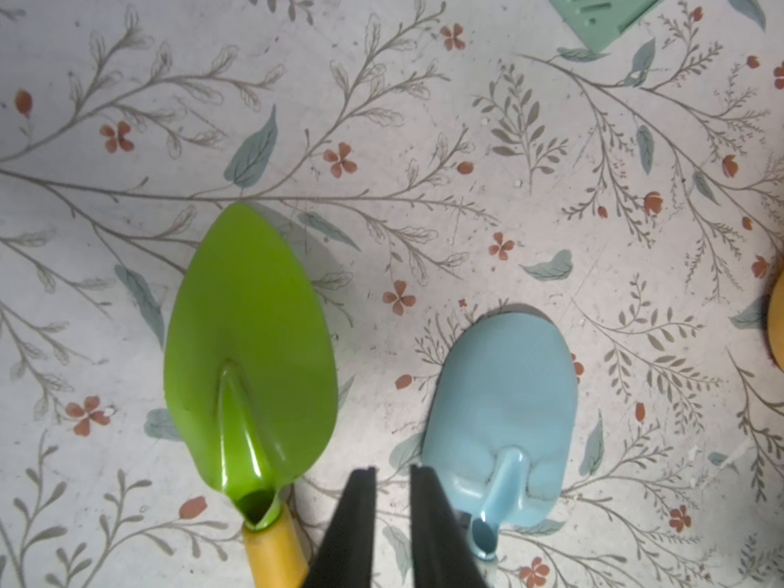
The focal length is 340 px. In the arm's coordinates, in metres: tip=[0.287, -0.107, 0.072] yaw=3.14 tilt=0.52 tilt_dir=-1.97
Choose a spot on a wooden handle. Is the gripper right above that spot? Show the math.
Wooden handle: pixel (277, 562)
Where the gripper would land: (358, 411)
Offset right in the image: about -0.032 m
Offset up in the image: about -0.037 m
Image right, in the arm's axes = (cos(yaw), sin(yaw)) = (cos(3.14), sin(3.14)) = (-1.000, 0.002)
Image up, in the arm's axes = (-sin(yaw), cos(yaw)) = (-0.002, -1.000)
Move = offset right * image right + offset up * image up = -0.032 * (-1.000, 0.002) + (-0.037) * (-0.002, -1.000) = (0.032, 0.037) m
Goal = tip + move = (0.287, -0.107) + (0.032, 0.037) = (0.319, -0.070) m
Distance to move = sqrt(0.032^2 + 0.037^2) = 0.049 m
Lined up (within 0.02 m)? 0.049 >= 0.02, so no
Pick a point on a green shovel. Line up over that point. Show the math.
Green shovel: pixel (229, 391)
Where the gripper would land: (358, 411)
Offset right in the image: about -0.046 m
Offset up in the image: about 0.020 m
Image right, in the arm's axes = (cos(yaw), sin(yaw)) = (cos(3.14), sin(3.14)) = (-1.000, 0.002)
Image up, in the arm's axes = (-sin(yaw), cos(yaw)) = (-0.002, -1.000)
Move = offset right * image right + offset up * image up = -0.046 * (-1.000, 0.002) + 0.020 * (-0.002, -1.000) = (0.046, -0.020) m
Goal = tip + move = (0.287, -0.107) + (0.046, -0.020) = (0.333, -0.127) m
Distance to move = sqrt(0.046^2 + (-0.020)^2) = 0.050 m
Already lined up (within 0.02 m)? 0.050 >= 0.02, so no
